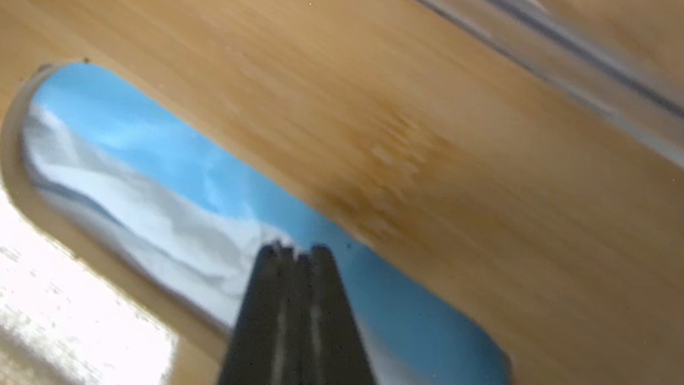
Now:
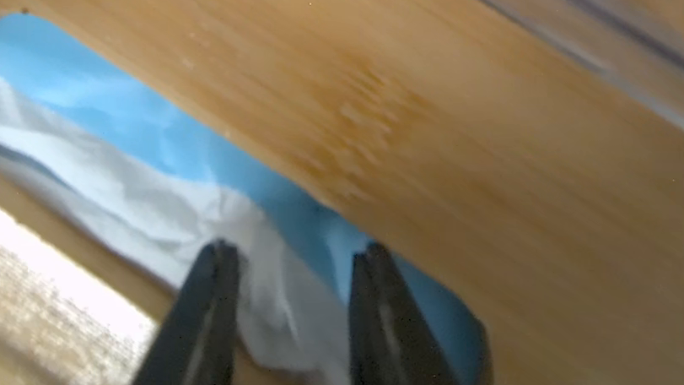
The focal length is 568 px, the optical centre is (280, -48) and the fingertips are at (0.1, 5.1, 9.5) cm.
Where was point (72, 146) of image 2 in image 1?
[125, 185]
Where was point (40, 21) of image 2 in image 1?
[100, 70]
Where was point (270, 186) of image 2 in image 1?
[307, 223]
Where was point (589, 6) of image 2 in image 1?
[596, 54]
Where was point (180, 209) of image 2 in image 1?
[223, 245]
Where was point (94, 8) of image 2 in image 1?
[148, 58]
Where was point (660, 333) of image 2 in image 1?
[671, 359]
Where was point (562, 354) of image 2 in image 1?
[579, 381]
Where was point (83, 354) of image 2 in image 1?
out of view
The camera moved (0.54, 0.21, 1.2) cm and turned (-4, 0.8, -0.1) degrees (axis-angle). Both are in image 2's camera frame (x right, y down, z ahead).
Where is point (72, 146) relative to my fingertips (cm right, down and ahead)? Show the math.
Same point in image 1: (125, 185)
Lens distortion: small
Without the rotation = (125, 185) rotated by (4, -0.8, 0.1) degrees = (120, 140)
Shift in x = 120 - 72 = 48 px
Pixels from centre = 120 - 280 = -160 px
Depth = (focal length * move right - pixels from centre * move ahead) / shift = (568 * 0.54 - (-160) * 1.2) / 48 = (306.72 - (-192)) / 48 = 498.72 / 48 = 10.4 cm
Right of the camera ~ -3.8 cm
Down from the camera ~ 3.3 cm
From the fingertips = (right, down, depth) - fingertips = (-3.8, 3.3, 10.4) - (0.1, 5.1, 9.5) = (-3.9, -1.8, 0.9) cm
If I closed now, would that point be between the fingertips? no
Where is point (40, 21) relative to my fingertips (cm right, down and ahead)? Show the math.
Same point in image 1: (100, 70)
Lens distortion: small
Without the rotation = (100, 70) rotated by (4, -0.8, 0.1) degrees = (93, 29)
Shift in x = 93 - 40 = 53 px
Pixels from centre = 93 - 280 = -187 px
Depth = (focal length * move right - pixels from centre * move ahead) / shift = (568 * 0.54 - (-187) * 1.2) / 53 = (306.72 - (-224.4)) / 53 = 531.12 / 53 = 10.0 cm
Right of the camera = (x - centre x) * depth / focal length = (40 - 280) * 10.0 / 568 = -4.2 cm
Down from the camera = (y - centre y) * depth / focal length = (21 - (-48)) * 10.0 / 568 = 1.2 cm
From the fingertips = (right, down, depth) - fingertips = (-4.2, 1.2, 10.0) - (0.1, 5.1, 9.5) = (-4.3, -3.9, 0.5) cm
If I closed now, would that point be between the fingertips? no
